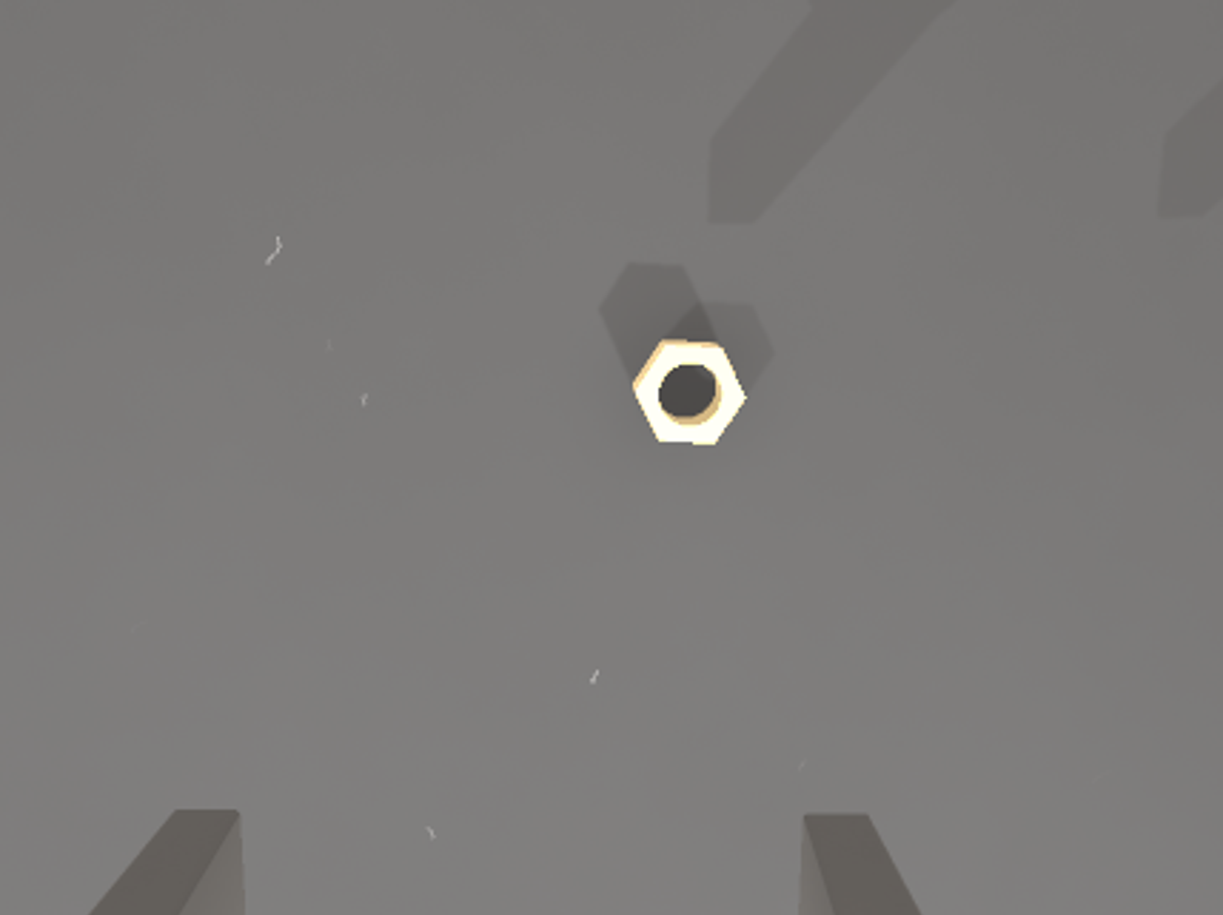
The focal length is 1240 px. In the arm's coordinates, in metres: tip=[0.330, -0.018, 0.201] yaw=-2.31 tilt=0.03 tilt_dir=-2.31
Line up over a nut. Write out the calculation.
Nut: pixel (714, 414)
Where the gripper would land: (540, 598)
Gap right in the picture ≈ 0.035 m
Gap up in the picture ≈ 0.042 m
Picture right, in the arm's axes = (cos(yaw), sin(yaw)) = (cos(-2.31), sin(-2.31)) = (-0.674, -0.739)
Picture up, in the arm's axes = (-sin(yaw), cos(yaw)) = (0.739, -0.674)
Move = gap right × picture right + gap up × picture up = 0.035 × (-0.674, -0.739) + 0.042 × (0.739, -0.674) = (0.007, -0.054) m
New position = tip + move = (0.330, -0.018) + (0.007, -0.054) = (0.337, -0.072) m
Length of the move = √(0.007² + (-0.054)²) = 0.054 m
Lined up to begin with (within 0.02 m)? 0.054 ≥ 0.02, so no
